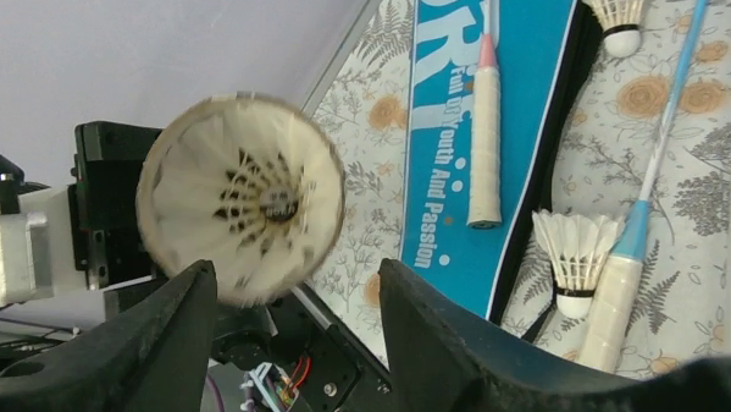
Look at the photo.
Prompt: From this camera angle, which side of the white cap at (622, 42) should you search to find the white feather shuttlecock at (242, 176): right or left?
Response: Left

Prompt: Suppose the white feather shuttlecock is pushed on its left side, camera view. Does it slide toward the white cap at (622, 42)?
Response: Yes

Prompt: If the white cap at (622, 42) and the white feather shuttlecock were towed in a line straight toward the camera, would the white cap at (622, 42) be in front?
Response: No

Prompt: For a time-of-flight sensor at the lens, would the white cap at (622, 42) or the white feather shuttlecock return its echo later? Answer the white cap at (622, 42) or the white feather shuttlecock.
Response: The white cap

